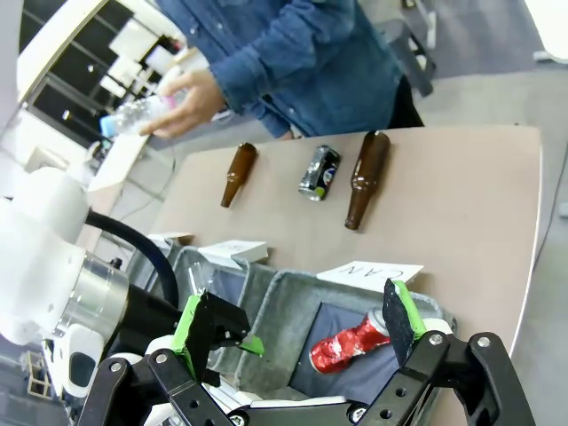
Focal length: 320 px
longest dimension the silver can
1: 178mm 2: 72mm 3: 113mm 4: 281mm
3

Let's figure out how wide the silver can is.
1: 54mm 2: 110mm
1

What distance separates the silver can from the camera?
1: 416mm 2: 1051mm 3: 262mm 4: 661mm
4

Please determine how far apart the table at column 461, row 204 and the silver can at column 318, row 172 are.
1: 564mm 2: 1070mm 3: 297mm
3

